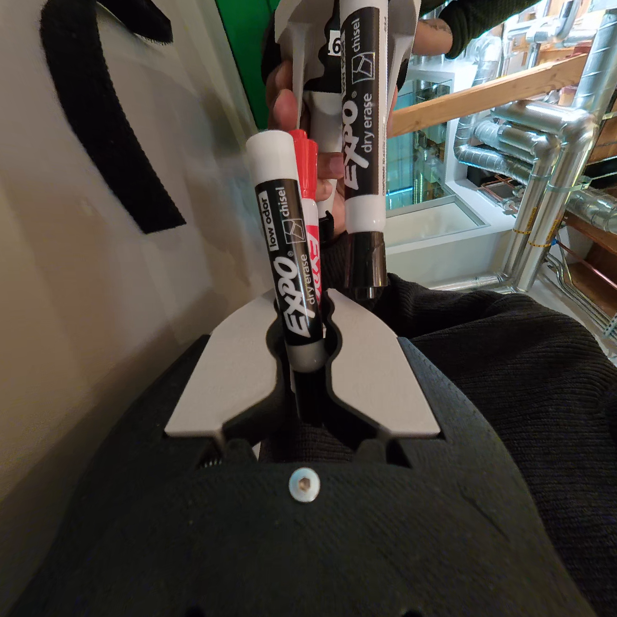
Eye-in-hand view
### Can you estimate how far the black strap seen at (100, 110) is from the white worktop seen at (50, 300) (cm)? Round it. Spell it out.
Six centimetres.

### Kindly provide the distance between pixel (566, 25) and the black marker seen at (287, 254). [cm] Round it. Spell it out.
Three hundred twenty-nine centimetres.

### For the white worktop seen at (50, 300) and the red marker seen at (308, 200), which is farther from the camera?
The red marker.

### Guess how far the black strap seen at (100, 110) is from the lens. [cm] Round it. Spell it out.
Nine centimetres.

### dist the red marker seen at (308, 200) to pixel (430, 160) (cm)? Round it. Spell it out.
Five hundred sixty-six centimetres.

